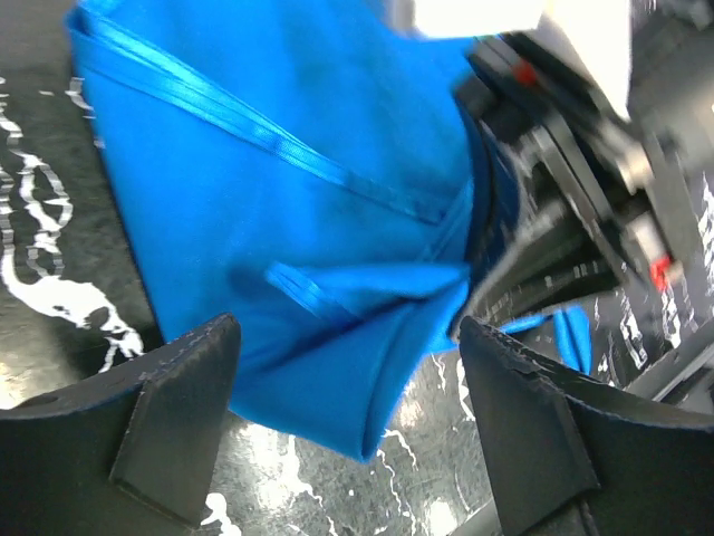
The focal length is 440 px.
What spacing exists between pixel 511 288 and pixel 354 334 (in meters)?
0.07

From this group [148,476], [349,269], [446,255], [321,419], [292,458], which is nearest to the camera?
[148,476]

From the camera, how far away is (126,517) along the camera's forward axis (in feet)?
0.25

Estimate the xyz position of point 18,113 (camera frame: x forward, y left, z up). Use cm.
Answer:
(15.1, 11.9, 5.6)

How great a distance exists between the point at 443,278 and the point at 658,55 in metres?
0.10

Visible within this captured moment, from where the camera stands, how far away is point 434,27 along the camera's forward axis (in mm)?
96

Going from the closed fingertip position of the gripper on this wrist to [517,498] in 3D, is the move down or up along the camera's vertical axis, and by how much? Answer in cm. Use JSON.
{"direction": "down", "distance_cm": 3.4}

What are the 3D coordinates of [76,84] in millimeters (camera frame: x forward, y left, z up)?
(160, 105, 70)

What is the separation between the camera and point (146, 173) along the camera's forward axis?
0.546 feet

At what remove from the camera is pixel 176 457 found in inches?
3.78

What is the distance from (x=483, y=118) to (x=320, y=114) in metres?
0.10

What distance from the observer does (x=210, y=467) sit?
12.0 cm

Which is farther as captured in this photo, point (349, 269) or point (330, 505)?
point (330, 505)

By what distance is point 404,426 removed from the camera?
0.22m

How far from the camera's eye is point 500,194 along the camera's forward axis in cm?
15.4

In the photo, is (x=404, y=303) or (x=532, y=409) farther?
(x=404, y=303)

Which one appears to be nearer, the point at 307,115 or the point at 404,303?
the point at 404,303

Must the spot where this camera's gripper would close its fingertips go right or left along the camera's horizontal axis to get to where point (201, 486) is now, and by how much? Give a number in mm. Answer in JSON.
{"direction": "left", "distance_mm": 39}

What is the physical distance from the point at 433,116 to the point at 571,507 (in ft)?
0.70

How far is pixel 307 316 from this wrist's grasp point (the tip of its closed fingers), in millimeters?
37

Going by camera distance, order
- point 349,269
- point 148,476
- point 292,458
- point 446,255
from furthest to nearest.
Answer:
point 446,255 → point 292,458 → point 349,269 → point 148,476

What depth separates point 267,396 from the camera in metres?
0.16

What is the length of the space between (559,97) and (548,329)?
0.20m

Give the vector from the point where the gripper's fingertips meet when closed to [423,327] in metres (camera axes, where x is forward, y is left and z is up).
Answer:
(0.019, -0.027, -0.002)

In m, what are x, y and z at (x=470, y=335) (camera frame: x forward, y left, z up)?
(0.143, -0.037, -0.021)

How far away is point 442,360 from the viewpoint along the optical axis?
23.9 cm

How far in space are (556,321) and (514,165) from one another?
0.538 feet
